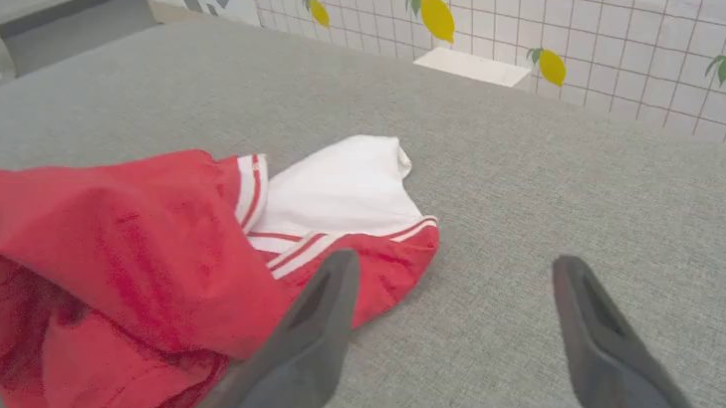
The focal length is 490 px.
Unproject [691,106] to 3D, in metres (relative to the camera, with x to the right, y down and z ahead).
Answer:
(0.539, -0.161, 0.738)

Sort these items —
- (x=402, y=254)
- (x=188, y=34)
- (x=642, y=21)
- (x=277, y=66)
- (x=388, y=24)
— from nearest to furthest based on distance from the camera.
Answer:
(x=402, y=254), (x=277, y=66), (x=188, y=34), (x=642, y=21), (x=388, y=24)

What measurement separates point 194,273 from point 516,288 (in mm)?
144

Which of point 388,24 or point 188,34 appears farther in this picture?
point 388,24

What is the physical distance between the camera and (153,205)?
21.0 cm

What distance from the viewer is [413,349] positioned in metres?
0.214

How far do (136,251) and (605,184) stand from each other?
0.253 m

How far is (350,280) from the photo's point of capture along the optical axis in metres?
0.102

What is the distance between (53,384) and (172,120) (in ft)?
0.812

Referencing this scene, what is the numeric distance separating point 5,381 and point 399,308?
0.166 m

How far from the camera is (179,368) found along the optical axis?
20.2cm

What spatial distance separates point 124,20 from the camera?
1825 millimetres

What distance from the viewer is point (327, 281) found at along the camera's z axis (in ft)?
0.323

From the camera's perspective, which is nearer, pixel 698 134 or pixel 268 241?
pixel 268 241

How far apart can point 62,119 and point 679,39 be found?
798 millimetres

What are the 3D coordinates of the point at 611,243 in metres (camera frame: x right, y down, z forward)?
(0.133, 0.021, 0.245)

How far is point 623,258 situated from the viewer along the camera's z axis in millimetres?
237

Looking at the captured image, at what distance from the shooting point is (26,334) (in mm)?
219

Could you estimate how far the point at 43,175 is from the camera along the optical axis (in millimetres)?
217

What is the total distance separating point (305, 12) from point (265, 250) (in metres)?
1.093

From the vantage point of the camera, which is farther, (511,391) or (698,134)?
(698,134)

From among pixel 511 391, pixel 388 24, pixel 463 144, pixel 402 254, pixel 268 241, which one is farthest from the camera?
pixel 388 24

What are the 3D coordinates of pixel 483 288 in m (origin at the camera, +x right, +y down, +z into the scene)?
(0.060, 0.041, 0.234)
